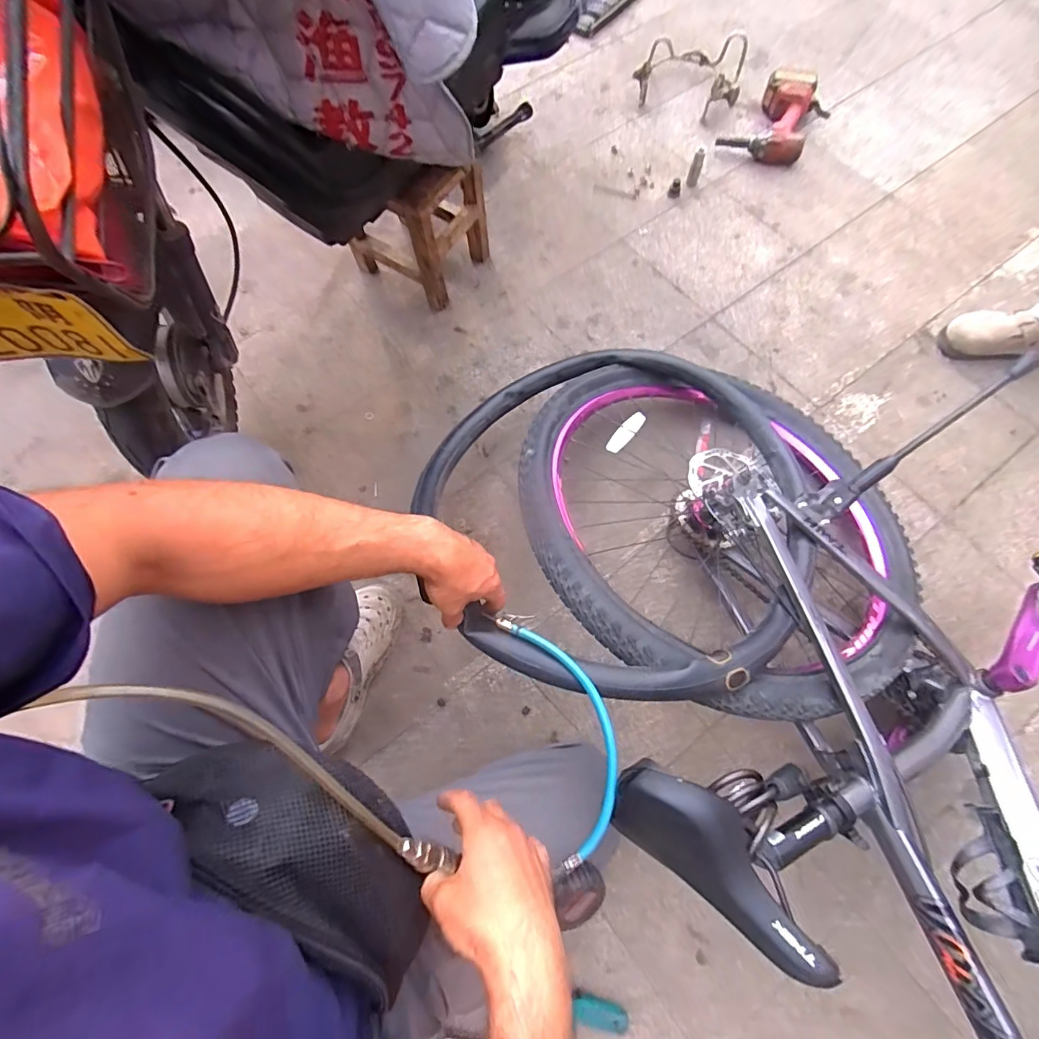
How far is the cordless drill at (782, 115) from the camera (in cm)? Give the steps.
Endpoints: (816, 76), (749, 155)
True size ≈ 26.0 cm
Size in pixels = sqrt((816 - 749)^2 + (155 - 76)^2) = 104 px
Focal length ≈ 490 px
Distance = focal length * true size / size in pixels = 490 * 26.0 / 104 = 122.5 cm
